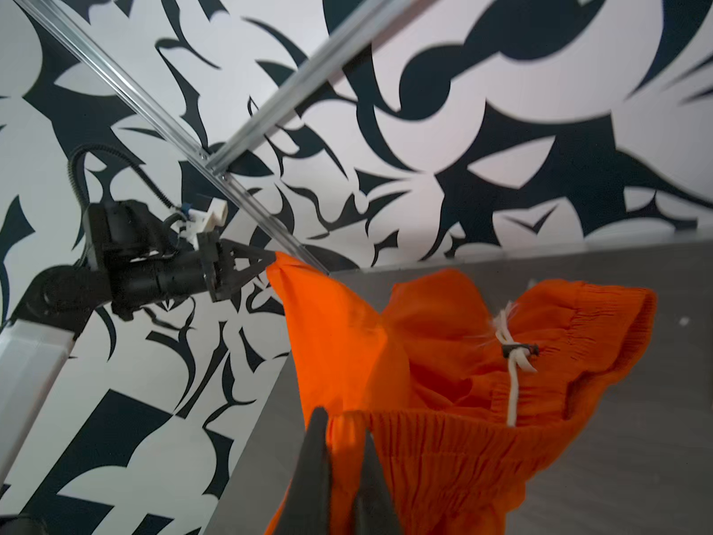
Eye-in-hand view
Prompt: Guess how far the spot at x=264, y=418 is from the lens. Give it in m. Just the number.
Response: 0.690

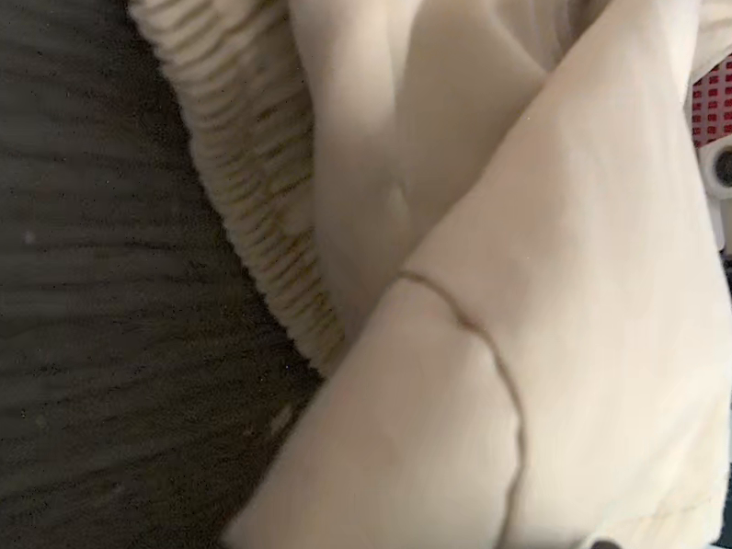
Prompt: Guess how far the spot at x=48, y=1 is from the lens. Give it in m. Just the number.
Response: 0.071

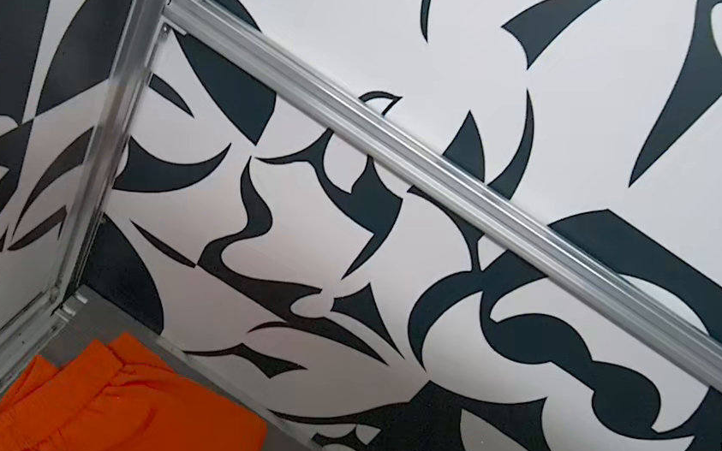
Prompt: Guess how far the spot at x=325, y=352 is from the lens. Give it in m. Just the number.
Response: 0.774

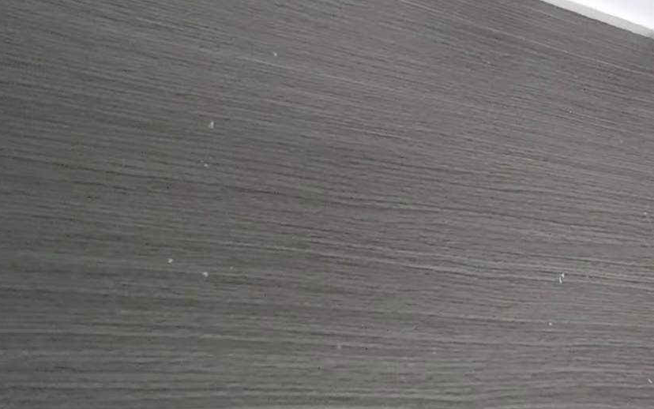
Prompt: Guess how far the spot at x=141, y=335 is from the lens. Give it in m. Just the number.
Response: 0.253

